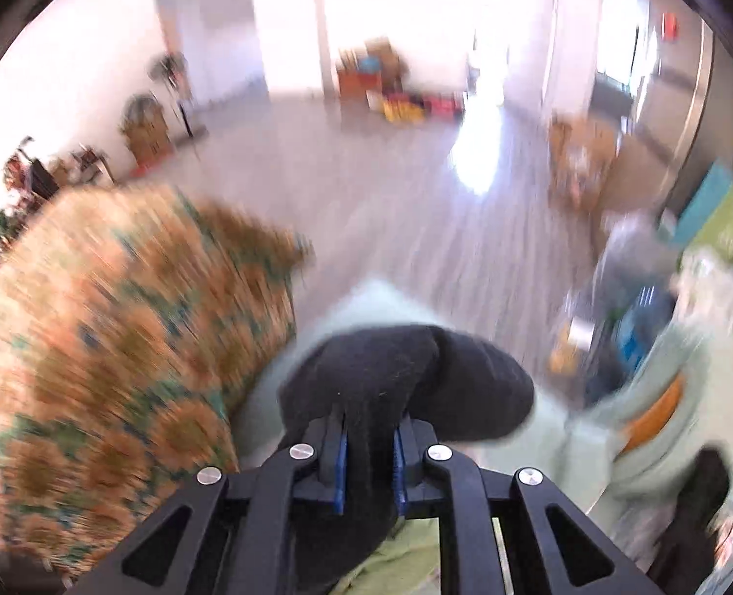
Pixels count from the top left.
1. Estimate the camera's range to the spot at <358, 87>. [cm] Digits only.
241.0
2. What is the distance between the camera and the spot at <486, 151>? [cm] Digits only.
165.2
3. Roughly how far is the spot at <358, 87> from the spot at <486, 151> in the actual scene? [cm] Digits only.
158.7
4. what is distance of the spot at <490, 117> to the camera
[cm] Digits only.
213.2
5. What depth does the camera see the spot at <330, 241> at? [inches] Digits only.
45.1
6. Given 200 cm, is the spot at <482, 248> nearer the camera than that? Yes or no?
yes
